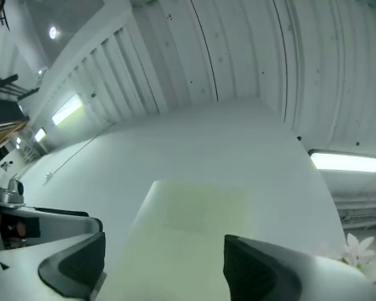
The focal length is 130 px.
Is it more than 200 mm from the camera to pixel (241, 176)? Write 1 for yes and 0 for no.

1

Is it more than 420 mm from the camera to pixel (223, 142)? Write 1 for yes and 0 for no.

1

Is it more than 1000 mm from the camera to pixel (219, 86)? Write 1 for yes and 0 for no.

1

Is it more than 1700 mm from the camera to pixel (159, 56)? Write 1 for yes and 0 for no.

0

